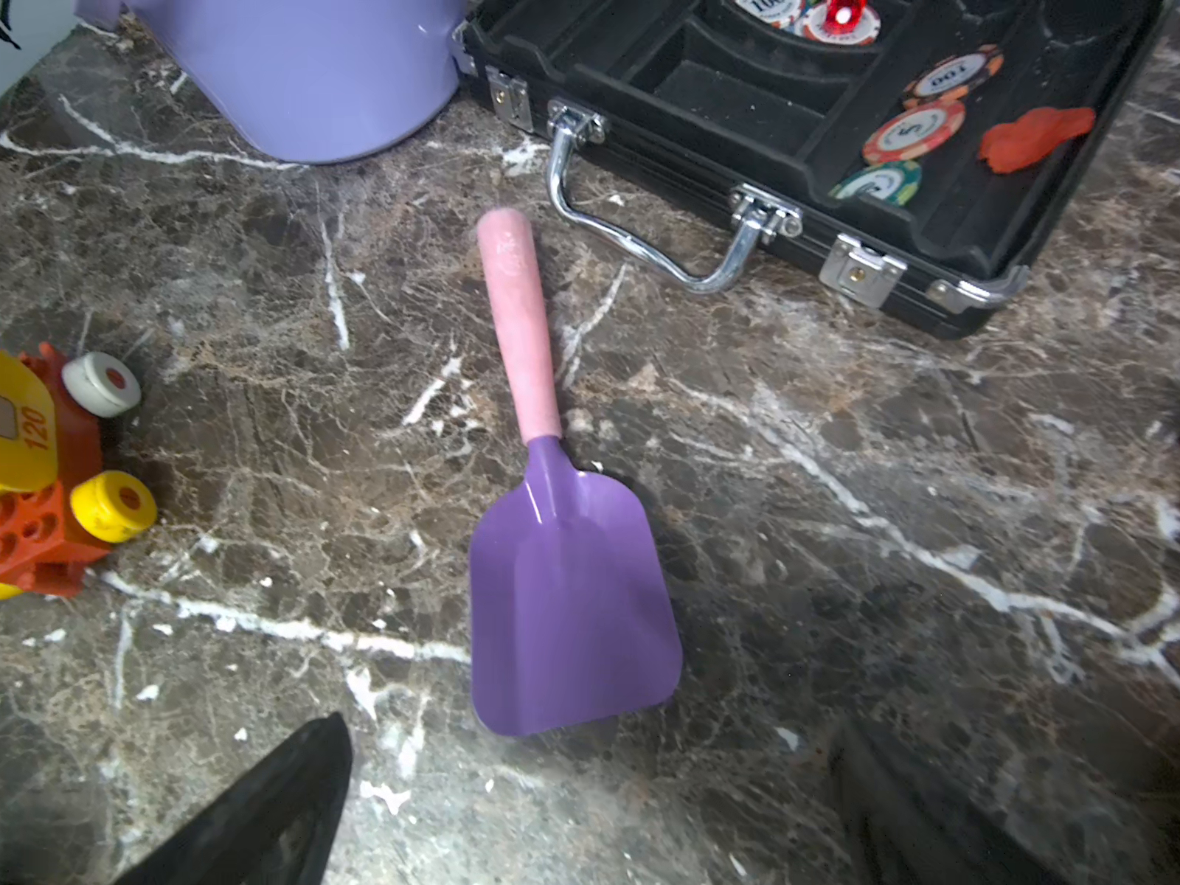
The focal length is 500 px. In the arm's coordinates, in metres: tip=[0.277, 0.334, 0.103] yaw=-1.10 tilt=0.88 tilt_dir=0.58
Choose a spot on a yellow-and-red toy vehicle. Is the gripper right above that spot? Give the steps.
Yellow-and-red toy vehicle: pixel (57, 493)
Where the gripper would land: (620, 714)
Error right in the picture ~ -0.226 m
Error up in the picture ~ 0.074 m
Picture right, in the arm's axes = (cos(yaw), sin(yaw)) = (cos(-1.10), sin(-1.10)) = (0.454, -0.891)
Picture up, in the arm's axes = (-sin(yaw), cos(yaw)) = (0.891, 0.454)
Move = error right * picture right + error up * picture up = -0.226 * (0.454, -0.891) + 0.074 * (0.891, 0.454) = (-0.037, 0.235) m
Target = tip + move = (0.277, 0.334) + (-0.037, 0.235) = (0.240, 0.569) m
Distance to move = sqrt((-0.037)**2 + 0.235**2) = 0.238 m
Lined up (within 0.02 m)? 0.238 >= 0.02, so no
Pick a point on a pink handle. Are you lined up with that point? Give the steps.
Pink handle: pixel (504, 228)
Where the gripper would land: (620, 714)
Error right in the picture ~ -0.045 m
Error up in the picture ~ 0.180 m
Picture right, in the arm's axes = (cos(yaw), sin(yaw)) = (cos(-1.10), sin(-1.10)) = (0.454, -0.891)
Picture up, in the arm's axes = (-sin(yaw), cos(yaw)) = (0.891, 0.454)
Move = error right * picture right + error up * picture up = -0.045 * (0.454, -0.891) + 0.180 * (0.891, 0.454) = (0.140, 0.122) m
Target = tip + move = (0.277, 0.334) + (0.140, 0.122) = (0.417, 0.456) m
Distance to move = sqrt(0.140**2 + 0.122**2) = 0.186 m
Lined up (within 0.02 m)? 0.186 >= 0.02, so no
